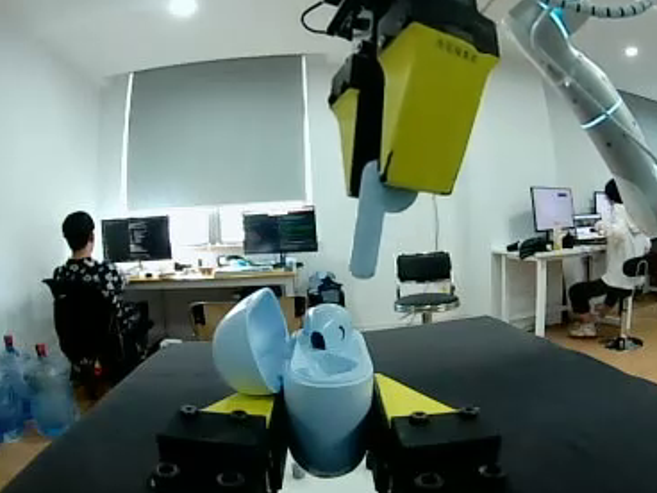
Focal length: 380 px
Find the depth of the spot at pixel (432, 249). Measure in cm. No need to be exact.

299 centimeters

How far away from the viewer does the small pale earbud at (368, 220) sit in cm? No need to be exact.

10 centimeters

From where this photo was taken, how far away is the spot at pixel (93, 86) in cm? No need to be exact.

263 centimeters

Give the depth of the spot at pixel (556, 363) relative to the camera. Measure in cm. No need to be exact.

43 centimeters

Judging from the image, how far is the small pale earbud at (368, 220) from the spot at pixel (93, 86) in cm? No need to be exact.

356 centimeters

Which has the larger depth value, the spot at pixel (99, 77) or the spot at pixel (83, 408)?

The spot at pixel (99, 77)

The spot at pixel (463, 224) is how far from the camera in cm? No need to be exact.

289 centimeters

What distance is there between the spot at pixel (556, 363) and the spot at pixel (83, 408) in cm? No need to be exact.

232 centimeters

